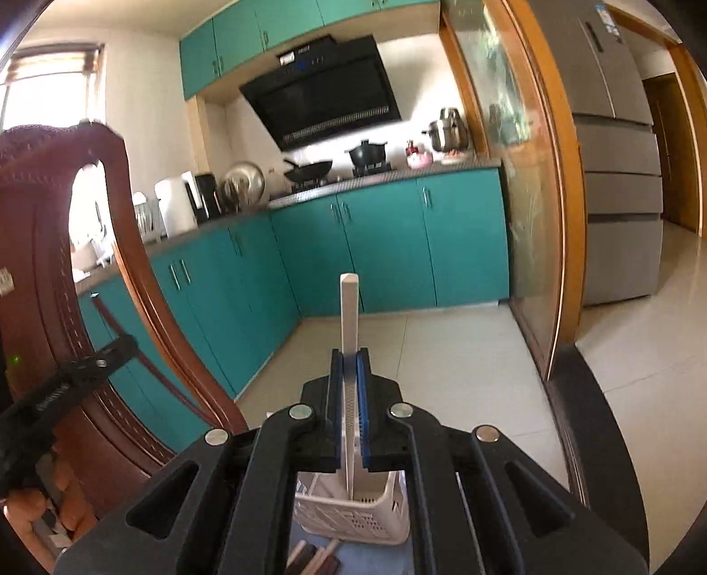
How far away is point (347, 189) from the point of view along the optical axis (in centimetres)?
135.3

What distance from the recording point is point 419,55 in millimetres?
1342

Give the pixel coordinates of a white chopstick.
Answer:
(349, 328)

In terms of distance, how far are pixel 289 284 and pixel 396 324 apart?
0.68 meters

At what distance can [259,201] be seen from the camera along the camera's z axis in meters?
1.58

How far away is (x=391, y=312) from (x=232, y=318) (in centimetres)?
87.2

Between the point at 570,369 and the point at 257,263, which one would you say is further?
the point at 257,263

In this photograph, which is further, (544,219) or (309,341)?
(309,341)

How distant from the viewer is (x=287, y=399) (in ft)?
3.62

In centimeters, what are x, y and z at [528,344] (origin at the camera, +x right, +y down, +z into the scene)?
(77.7, 25.2, 103.5)

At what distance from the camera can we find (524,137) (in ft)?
2.45

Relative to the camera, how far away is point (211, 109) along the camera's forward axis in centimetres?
160.0

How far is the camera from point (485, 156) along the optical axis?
1383 mm

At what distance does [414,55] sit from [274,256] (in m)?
1.66

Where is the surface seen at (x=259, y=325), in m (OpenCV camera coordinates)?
(-0.477, 0.191, 1.343)

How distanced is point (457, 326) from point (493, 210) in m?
0.61

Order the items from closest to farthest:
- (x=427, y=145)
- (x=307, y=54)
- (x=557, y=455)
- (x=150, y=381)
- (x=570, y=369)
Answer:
(x=557, y=455)
(x=150, y=381)
(x=570, y=369)
(x=307, y=54)
(x=427, y=145)

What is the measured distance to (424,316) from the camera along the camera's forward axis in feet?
4.97
